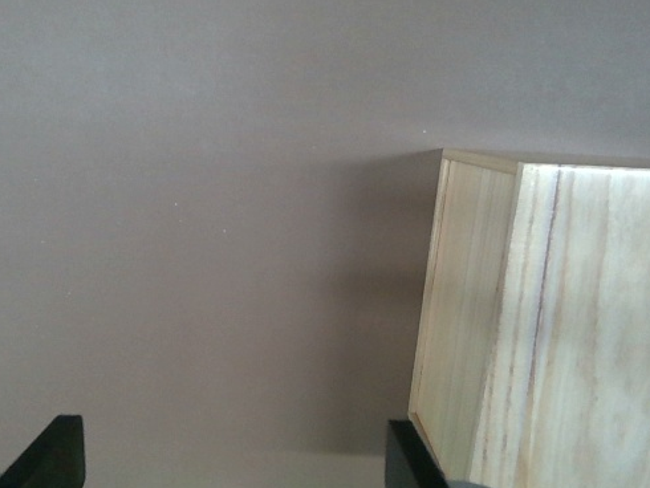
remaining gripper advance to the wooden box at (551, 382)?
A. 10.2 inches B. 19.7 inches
A.
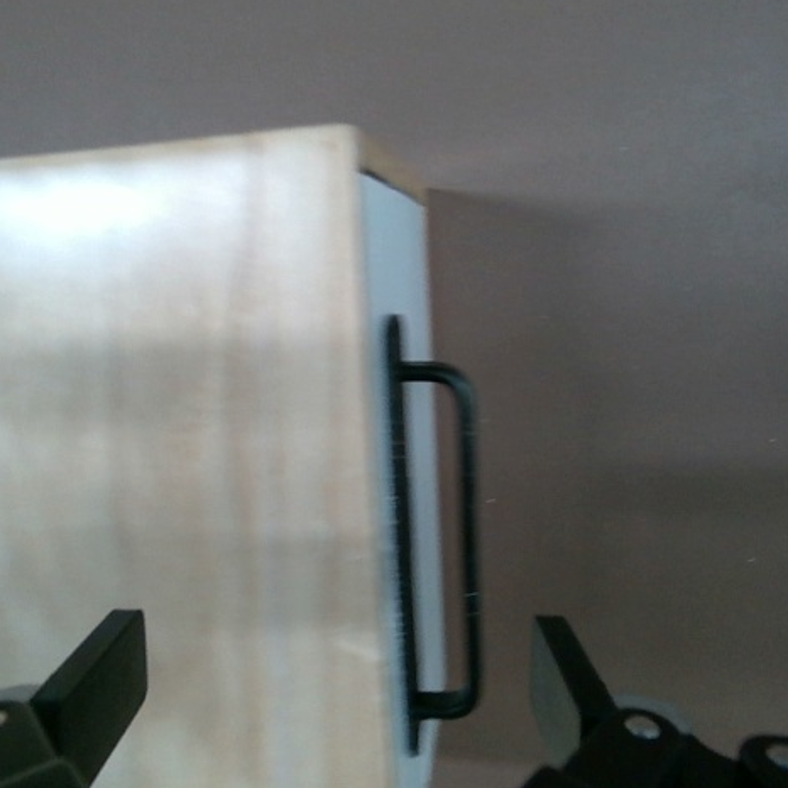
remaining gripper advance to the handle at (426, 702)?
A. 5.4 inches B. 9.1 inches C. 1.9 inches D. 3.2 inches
A.
